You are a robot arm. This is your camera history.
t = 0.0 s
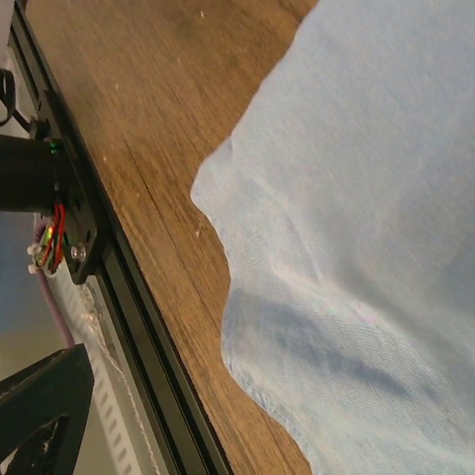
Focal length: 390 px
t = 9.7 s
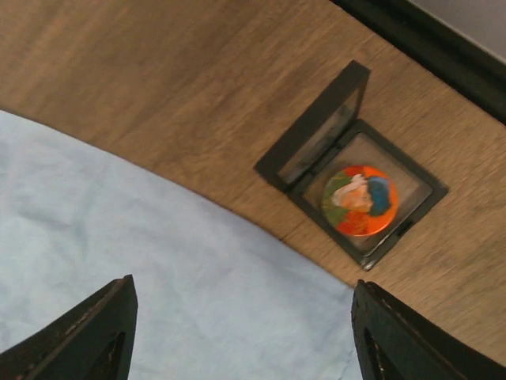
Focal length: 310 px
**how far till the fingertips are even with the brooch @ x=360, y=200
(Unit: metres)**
About 0.100 metres, forward only.

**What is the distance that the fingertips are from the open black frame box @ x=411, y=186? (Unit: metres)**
Distance is 0.138 metres.

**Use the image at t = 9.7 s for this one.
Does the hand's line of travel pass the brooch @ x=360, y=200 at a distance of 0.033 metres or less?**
no

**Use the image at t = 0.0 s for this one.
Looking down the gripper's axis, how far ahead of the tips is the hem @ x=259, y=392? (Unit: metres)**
The hem @ x=259, y=392: 0.055 metres.

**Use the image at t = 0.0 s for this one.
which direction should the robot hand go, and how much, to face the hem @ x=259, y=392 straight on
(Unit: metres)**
Approximately 0.017 metres to the left and 0.065 metres down.

